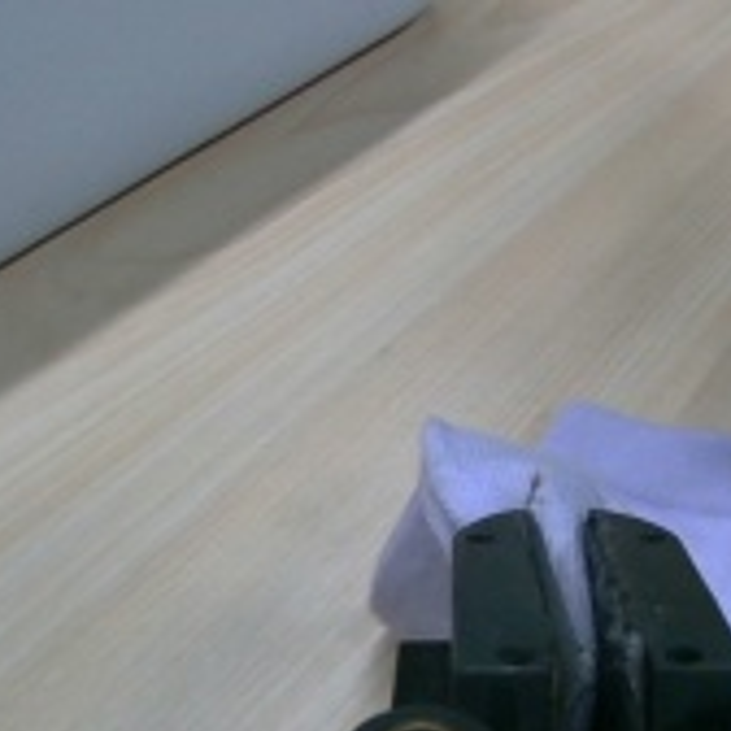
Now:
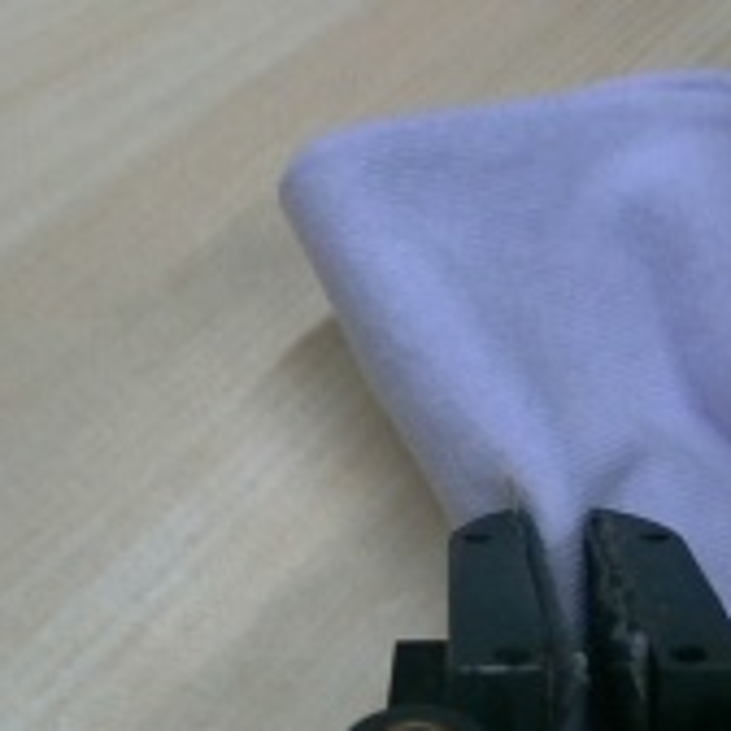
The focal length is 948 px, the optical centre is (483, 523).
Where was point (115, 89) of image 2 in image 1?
[287, 365]
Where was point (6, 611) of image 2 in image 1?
[246, 728]
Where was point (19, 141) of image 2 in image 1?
[228, 407]
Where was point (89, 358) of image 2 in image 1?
[285, 555]
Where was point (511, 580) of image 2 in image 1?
on the gripper
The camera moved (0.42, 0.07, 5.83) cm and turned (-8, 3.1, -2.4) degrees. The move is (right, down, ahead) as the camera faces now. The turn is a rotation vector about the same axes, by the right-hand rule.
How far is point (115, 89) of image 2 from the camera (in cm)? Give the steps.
In image 1: (287, 365)
Lens distortion: small
With the camera's turn undone = (287, 365) rotated by (8, -3.1, 2.4) degrees = (235, 212)
Parallax in y = 212 - 89 = 123 px
Pixels from centre = 212 - 523 = -311 px
Depth = (focal length · move down - pixels from centre · move ahead) / parallax = (948 · 0.07 - (-311) · 5.83) / 123 = (66.36 - (-1813.13)) / 123 = 1879.49 / 123 = 15.3 cm
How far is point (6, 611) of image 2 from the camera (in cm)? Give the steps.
In image 1: (246, 728)
Lens distortion: small
With the camera's turn undone = (246, 728) rotated by (8, -3.1, 2.4) degrees = (190, 584)
Parallax in x = 190 - 6 = 184 px
Pixels from centre = 190 - 483 = -293 px
Depth = (focal length · move right - pixels from centre · move ahead) / parallax = (948 · 0.42 - (-293) · 5.83) / 184 = (398.16 - (-1708.19)) / 184 = 2106.35 / 184 = 11.4 cm
